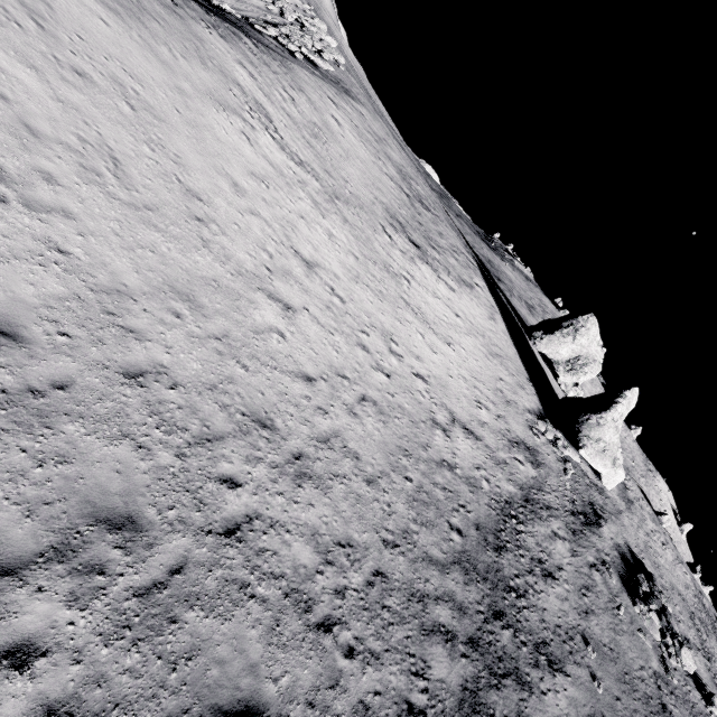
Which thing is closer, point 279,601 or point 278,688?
point 278,688

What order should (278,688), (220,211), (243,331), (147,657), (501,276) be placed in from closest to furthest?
1. (147,657)
2. (278,688)
3. (243,331)
4. (220,211)
5. (501,276)

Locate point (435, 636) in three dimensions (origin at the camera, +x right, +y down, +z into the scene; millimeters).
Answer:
(2289, 8306, 10695)

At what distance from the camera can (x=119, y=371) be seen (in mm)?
7738

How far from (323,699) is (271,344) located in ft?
29.6

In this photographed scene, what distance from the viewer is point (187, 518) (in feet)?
24.5

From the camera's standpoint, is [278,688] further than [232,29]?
No

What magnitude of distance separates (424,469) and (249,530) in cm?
823

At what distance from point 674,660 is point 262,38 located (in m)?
44.6

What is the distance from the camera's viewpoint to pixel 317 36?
122 feet

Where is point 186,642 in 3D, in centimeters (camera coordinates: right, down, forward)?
(-307, 507, 641)

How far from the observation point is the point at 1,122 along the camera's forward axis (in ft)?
25.9

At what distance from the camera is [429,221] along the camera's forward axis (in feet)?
104

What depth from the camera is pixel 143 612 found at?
20.3 ft

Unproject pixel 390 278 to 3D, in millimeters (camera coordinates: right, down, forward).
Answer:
(1827, -4584, 20516)

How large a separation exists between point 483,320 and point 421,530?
66.7 feet

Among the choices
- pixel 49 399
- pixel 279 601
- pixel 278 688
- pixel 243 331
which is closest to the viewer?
pixel 49 399

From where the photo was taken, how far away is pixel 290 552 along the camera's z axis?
8.87 m

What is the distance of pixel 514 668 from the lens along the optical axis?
12211 millimetres

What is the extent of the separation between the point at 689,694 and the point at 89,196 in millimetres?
32752

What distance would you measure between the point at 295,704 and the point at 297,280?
12.3m

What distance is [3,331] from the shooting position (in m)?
6.45

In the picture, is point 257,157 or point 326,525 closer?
point 326,525
